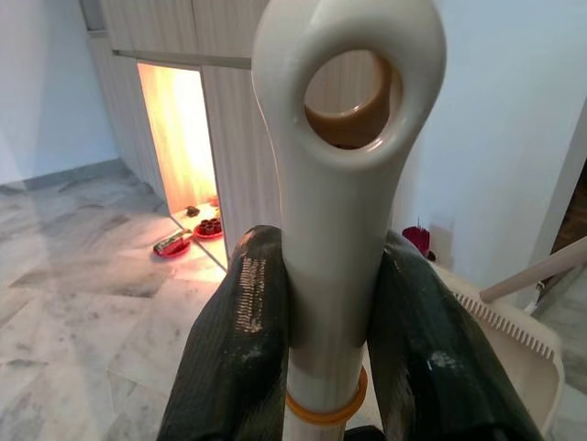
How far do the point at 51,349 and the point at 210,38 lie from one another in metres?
0.956

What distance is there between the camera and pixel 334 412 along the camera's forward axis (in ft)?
0.324

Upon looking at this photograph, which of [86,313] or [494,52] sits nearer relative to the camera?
[494,52]

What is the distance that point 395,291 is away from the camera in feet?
0.225

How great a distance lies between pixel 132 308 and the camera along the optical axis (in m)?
1.199

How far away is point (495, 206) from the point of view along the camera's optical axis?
35.68 inches

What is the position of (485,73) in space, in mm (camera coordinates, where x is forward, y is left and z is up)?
(829, -415, 325)

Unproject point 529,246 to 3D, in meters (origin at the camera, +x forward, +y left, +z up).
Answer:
(0.876, -0.542, -0.063)

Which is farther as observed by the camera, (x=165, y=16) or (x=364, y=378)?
(x=165, y=16)

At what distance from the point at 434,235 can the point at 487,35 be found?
0.520 meters

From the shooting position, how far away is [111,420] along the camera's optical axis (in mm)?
875

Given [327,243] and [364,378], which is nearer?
[327,243]

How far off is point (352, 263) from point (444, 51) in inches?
1.54

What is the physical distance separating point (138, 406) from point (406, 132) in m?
1.043

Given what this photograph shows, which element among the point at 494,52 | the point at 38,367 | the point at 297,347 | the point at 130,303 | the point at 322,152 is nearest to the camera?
the point at 322,152

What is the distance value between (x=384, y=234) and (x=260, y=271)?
0.082 ft

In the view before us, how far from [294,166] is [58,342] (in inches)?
50.62

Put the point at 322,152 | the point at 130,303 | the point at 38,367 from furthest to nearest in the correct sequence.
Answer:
the point at 130,303 > the point at 38,367 > the point at 322,152

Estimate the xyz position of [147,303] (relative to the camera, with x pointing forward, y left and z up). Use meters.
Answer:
(1.219, 0.492, -0.273)

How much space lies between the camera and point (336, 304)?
76 millimetres

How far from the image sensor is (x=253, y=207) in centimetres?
101.6

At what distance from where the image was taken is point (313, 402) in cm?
9.6

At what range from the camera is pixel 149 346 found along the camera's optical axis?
1.058m
